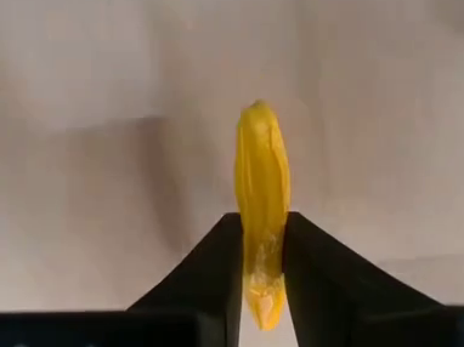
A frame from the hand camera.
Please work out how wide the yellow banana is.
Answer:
0.012 meters
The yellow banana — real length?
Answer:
0.066 meters
